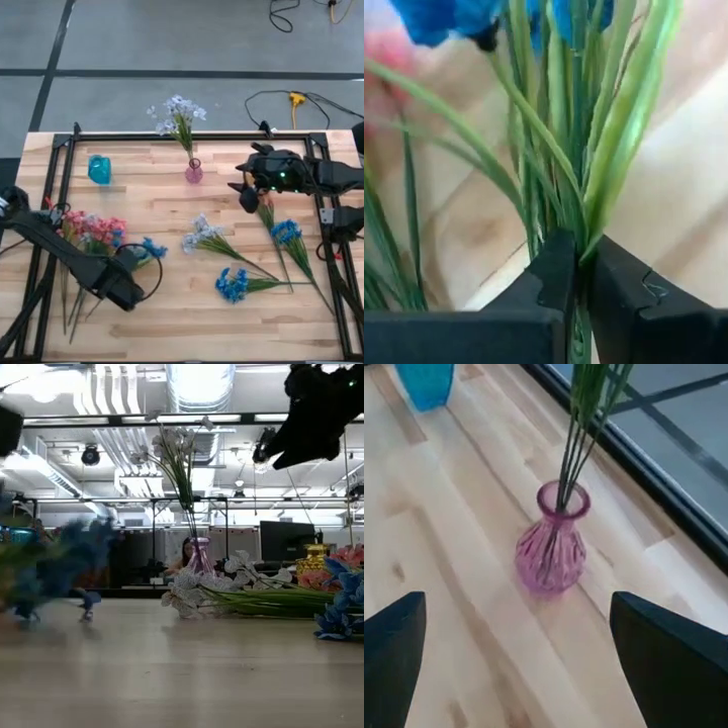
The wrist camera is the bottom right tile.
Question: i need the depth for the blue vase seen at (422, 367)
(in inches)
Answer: 17.0 in.

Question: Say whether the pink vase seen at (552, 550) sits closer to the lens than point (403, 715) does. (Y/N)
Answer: N.

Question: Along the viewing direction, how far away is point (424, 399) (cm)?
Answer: 46.9 cm.

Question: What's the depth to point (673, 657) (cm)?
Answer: 8.3 cm.

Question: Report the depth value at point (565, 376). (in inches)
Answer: 20.9 in.

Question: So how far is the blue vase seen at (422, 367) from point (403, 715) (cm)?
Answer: 44.4 cm.

